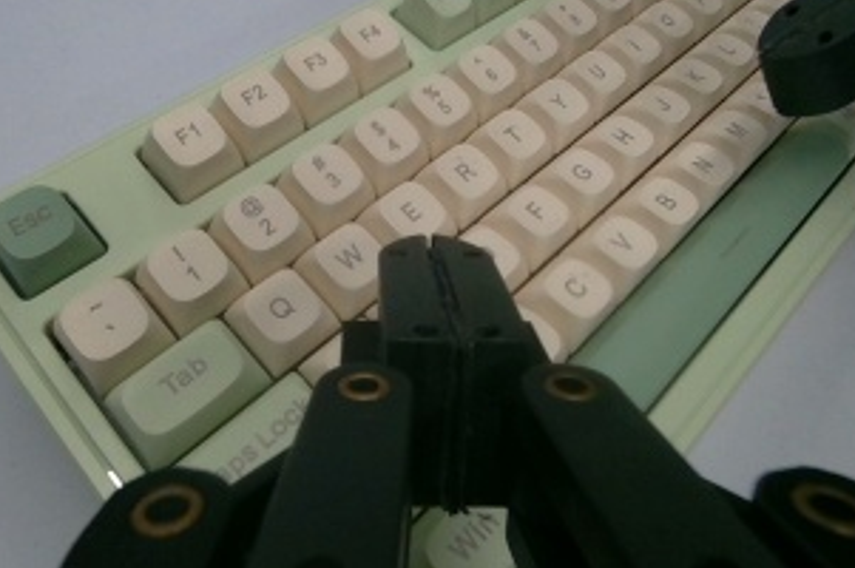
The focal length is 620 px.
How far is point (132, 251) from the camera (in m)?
0.14
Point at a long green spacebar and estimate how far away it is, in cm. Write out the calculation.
Location: (640, 347)
Opposite edges: (694, 233), (749, 286)
Apparent span = sqrt((749 - 694)**2 + (286 - 233)**2) = 76 px
Actual span ~ 1.7 cm
Distance = focal length * actual span / apparent span = 620 * 1.7 / 76 = 13.9 cm
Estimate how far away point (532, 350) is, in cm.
7.7
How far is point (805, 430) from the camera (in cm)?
15.2
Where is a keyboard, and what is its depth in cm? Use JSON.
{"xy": [524, 109], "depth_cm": 16.6}
